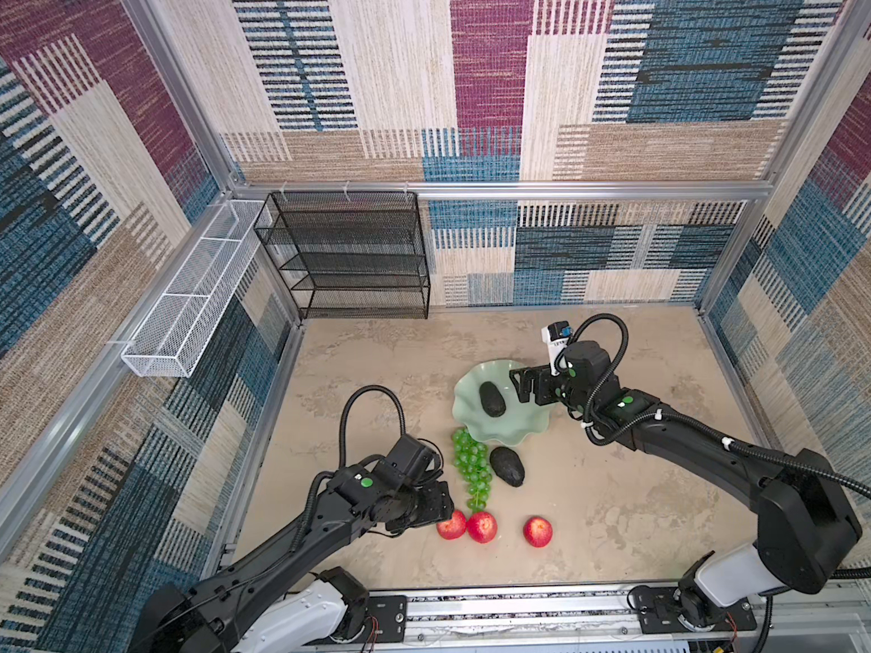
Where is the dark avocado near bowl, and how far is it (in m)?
(506, 462), 0.885 m
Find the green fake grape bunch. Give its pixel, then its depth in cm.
(473, 455), 89.2 cm
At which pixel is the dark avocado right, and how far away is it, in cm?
(493, 402), 98.6 cm
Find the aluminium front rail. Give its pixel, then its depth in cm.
(544, 628), 74.1 cm
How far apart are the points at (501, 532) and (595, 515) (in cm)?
19.3
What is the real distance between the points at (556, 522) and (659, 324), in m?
0.648
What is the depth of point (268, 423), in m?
1.047
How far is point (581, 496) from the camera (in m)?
0.892
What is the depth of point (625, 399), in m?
0.640
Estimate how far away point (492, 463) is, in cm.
90.1
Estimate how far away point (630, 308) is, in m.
1.252
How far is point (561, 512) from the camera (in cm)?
86.6
